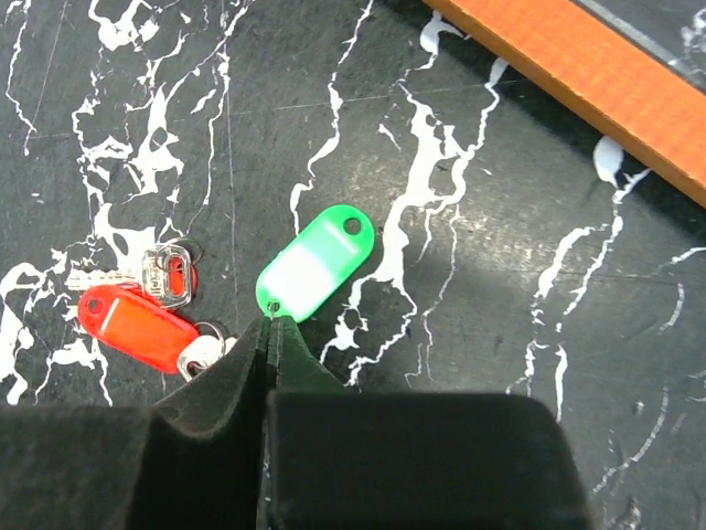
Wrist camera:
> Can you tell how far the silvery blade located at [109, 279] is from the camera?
roughly 18.6 cm
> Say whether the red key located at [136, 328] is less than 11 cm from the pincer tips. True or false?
true
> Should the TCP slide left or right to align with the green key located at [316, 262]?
right
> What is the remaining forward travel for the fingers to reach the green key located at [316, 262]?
roughly 2.4 cm
